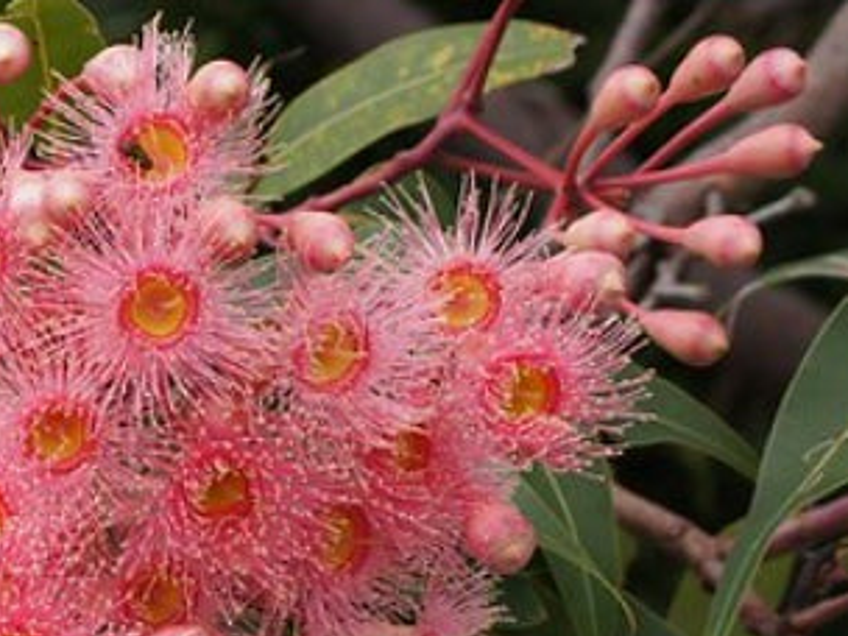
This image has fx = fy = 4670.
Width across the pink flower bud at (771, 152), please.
0.8cm
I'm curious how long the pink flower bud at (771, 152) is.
1.6cm
